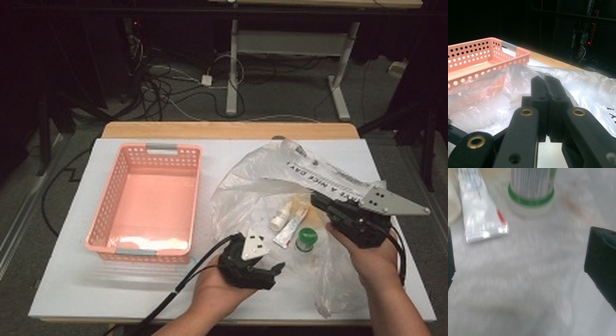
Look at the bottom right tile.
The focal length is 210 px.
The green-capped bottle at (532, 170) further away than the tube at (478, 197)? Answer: nope
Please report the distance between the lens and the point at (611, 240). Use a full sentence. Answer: The distance between the lens and the point at (611, 240) is 0.094 meters.
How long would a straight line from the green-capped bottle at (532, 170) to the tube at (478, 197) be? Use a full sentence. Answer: The segment joining the green-capped bottle at (532, 170) and the tube at (478, 197) has a length of 0.054 meters.
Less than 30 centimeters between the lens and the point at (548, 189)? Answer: yep
